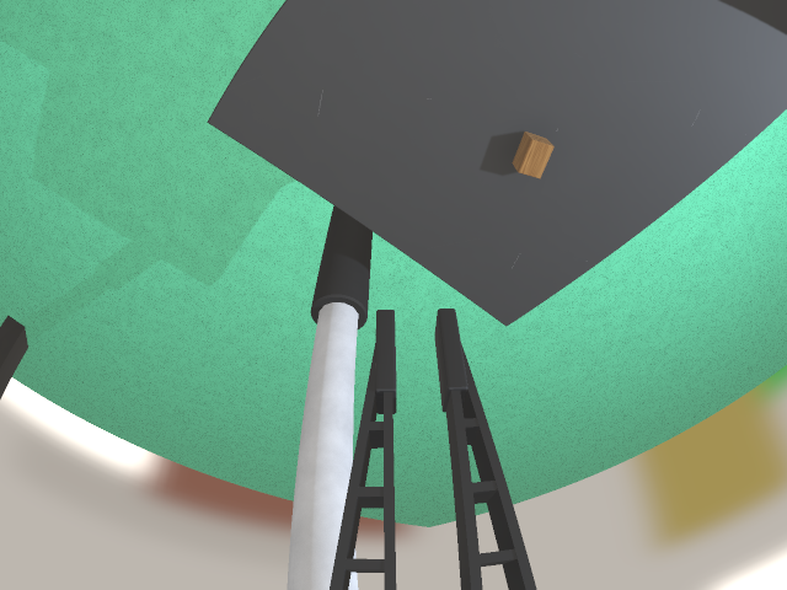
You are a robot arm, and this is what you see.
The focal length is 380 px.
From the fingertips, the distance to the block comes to 32.9 centimeters.
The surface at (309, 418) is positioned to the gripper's left.
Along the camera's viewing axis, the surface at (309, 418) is 41.1 centimeters out.
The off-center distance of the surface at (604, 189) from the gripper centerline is 28.2 centimeters to the right.
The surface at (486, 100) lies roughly 33.1 centimeters from the fingertips.
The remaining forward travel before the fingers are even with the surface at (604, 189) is 31.3 centimeters.
